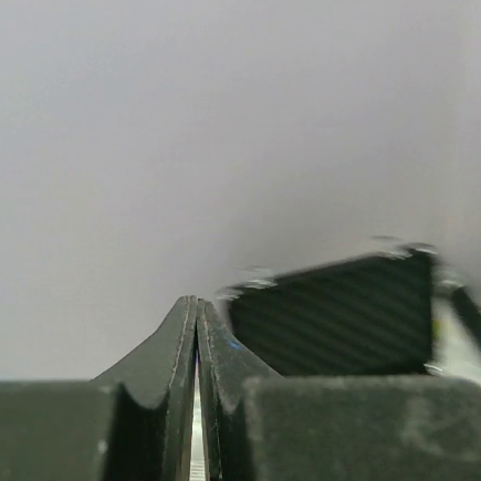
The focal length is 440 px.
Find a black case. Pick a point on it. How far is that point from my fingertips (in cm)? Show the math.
Where the fingertips would meet: pixel (197, 307), depth ~ 14.9 cm
Black case: pixel (354, 316), depth ~ 62.9 cm
Forward = object depth - fingertip depth = 62.9 - 14.9 = 48.0 cm
Right of the fingertips ~ 22.4 cm
Down from the fingertips ~ 7.2 cm
Distance = sqrt(forward**2 + right**2 + down**2) = sqrt(48.0**2 + 22.4**2 + 7.2**2) = 53.5 cm
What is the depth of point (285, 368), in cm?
66.5
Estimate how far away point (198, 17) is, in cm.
48.1
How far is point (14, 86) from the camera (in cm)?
44.3
